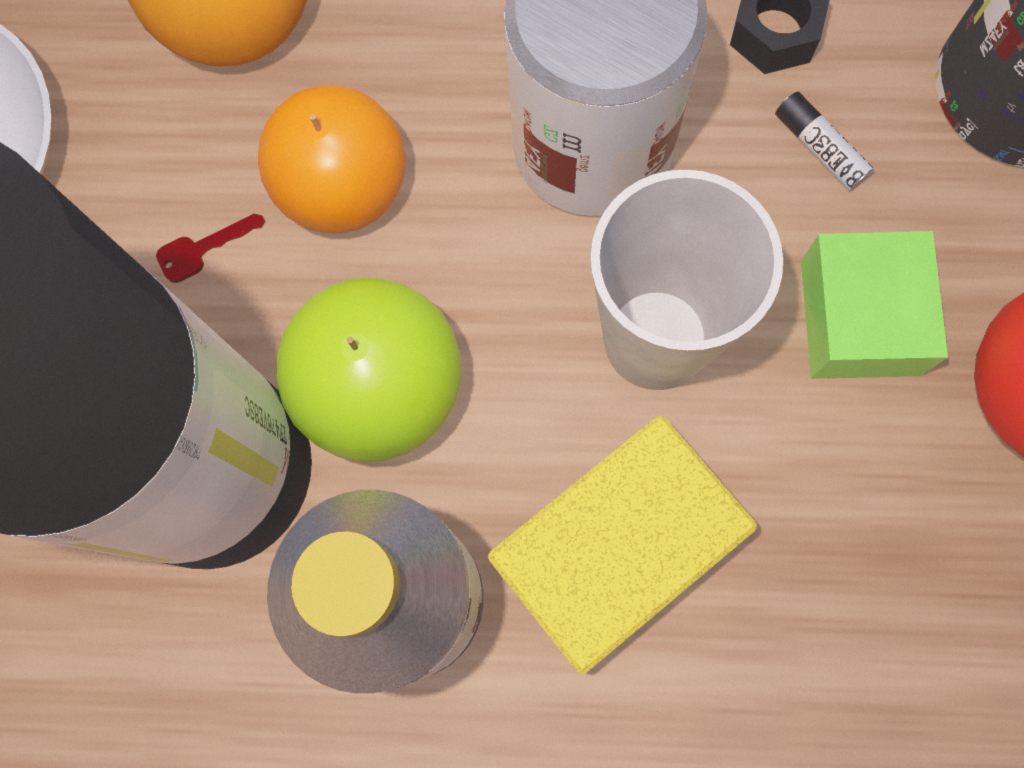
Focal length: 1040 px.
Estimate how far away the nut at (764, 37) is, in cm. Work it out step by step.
Physical size ≈ 4.0 cm
Edge pixels: (731, 37), (820, 37)
Size in pixels = 820 - 731 = 89 px
Depth = focal length · physical size / size in pixels = 1040 · 4.0 / 89 = 46.7 cm
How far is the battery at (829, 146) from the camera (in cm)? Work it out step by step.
Physical size ≈ 5.2 cm
Edge pixels: (783, 100), (863, 181)
Size in pixels = √((863 - 783)² + (181 - 100)²) = 114 px
Depth = focal length · physical size / size in pixels = 1040 · 5.2 / 114 = 47.4 cm
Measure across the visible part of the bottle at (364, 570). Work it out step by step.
Physical size ≈ 6.6 cm
Edge pixels: (337, 495), (406, 684)
Size in pixels = √((406 - 337)² + (684 - 495)²) = 201 px
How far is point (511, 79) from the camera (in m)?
0.404
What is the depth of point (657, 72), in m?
0.369
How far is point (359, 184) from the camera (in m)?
0.430
